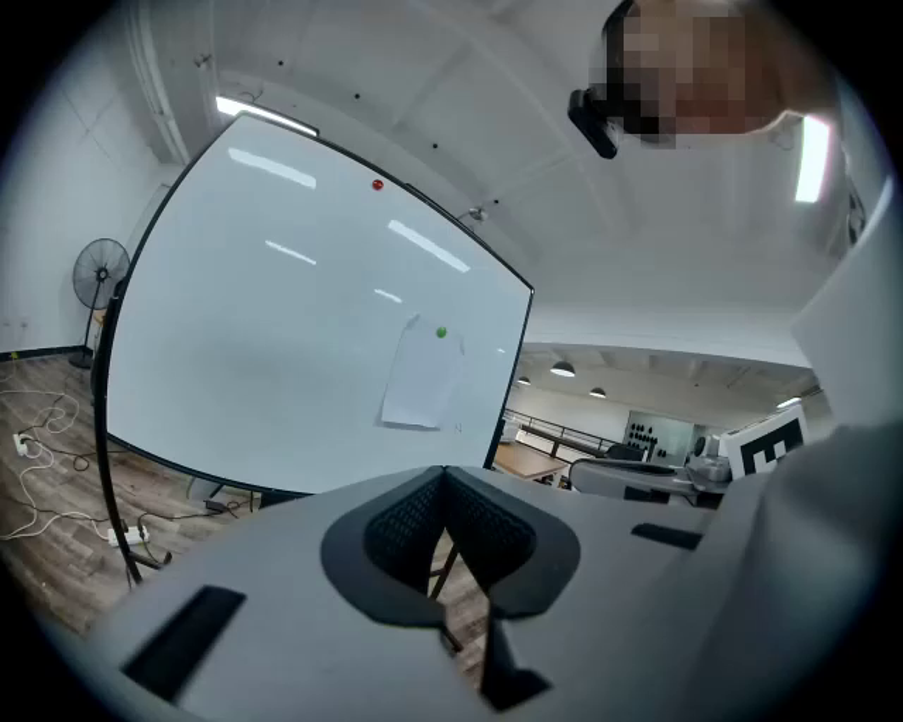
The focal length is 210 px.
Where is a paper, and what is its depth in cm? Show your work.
Pixel: (428, 367)
Endpoints: (411, 424), (440, 322)
Size in the image = √((440 - 411)² + (424 - 322)²) = 106 px
Actual size ≈ 29.9 cm
Distance from the camera = focal length × actual size / size in the image = 210 × 29.9 / 106 = 59.2 cm
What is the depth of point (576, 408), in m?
5.11
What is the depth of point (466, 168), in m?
2.08
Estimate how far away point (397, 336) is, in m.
0.53
